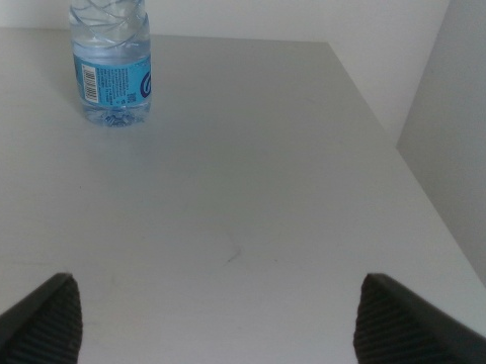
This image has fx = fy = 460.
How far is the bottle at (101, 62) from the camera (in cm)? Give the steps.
True size: about 6.4 cm
Edge pixels: (75, 64), (150, 61)
Apparent size = sqrt((150 - 75)^2 + (64 - 61)^2) = 75 px
Distance from the camera = focal length * true size / apparent size = 460 * 6.4 / 75 = 39.3 cm
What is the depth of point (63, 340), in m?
0.10
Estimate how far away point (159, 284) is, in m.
0.28
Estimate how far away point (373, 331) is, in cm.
10.9
